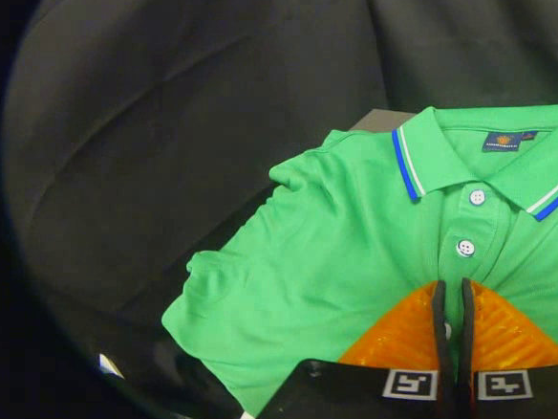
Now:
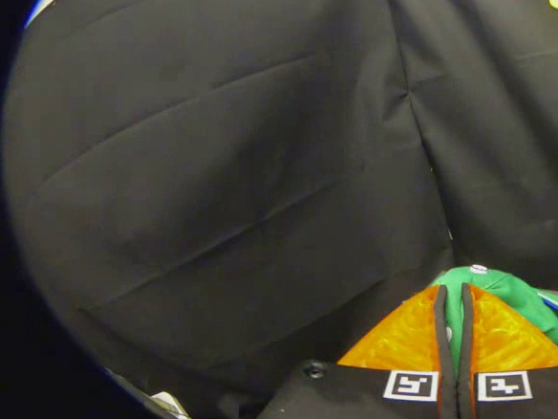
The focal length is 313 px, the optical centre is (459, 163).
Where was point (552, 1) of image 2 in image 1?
out of view
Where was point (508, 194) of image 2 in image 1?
[460, 60]
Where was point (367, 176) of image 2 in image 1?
[293, 28]
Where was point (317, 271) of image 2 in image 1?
[226, 147]
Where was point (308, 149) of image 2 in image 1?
out of view
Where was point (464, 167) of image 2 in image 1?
[411, 26]
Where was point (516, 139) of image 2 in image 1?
out of view
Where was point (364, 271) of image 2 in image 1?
[283, 147]
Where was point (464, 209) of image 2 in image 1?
[406, 75]
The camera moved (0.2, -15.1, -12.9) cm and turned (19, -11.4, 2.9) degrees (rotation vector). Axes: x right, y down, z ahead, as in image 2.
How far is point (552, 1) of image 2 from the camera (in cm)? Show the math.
In image 1: out of view, so can't triangulate
Estimated depth: about 71.6 cm
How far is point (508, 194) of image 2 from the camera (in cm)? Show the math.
In image 1: (460, 60)
Lens distortion: too large to triangulate
Estimated depth: about 93.5 cm
